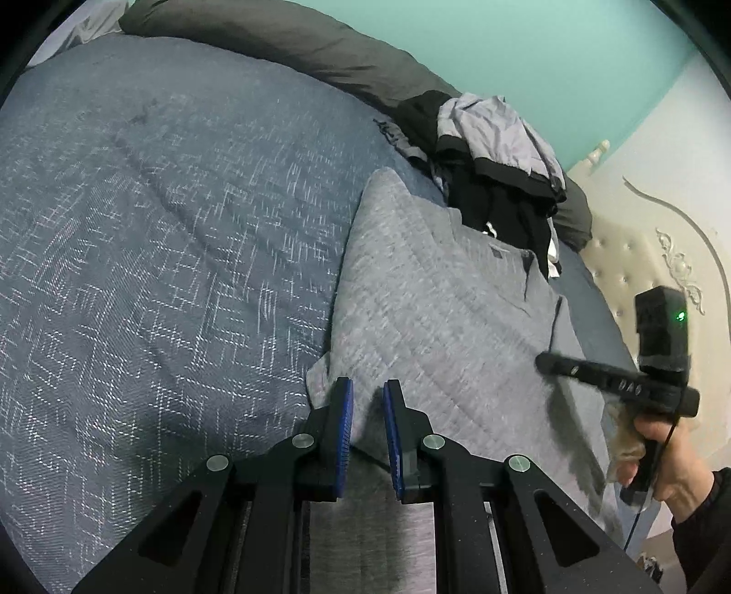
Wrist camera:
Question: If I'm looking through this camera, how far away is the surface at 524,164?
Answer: 372 millimeters

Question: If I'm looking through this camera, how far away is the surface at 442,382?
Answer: 157 millimeters

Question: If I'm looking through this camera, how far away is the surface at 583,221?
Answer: 822 millimeters

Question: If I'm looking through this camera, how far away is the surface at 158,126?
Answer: 163 millimeters

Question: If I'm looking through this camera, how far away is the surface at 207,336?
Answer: 116 millimeters

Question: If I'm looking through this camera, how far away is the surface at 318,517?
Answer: 98 millimeters

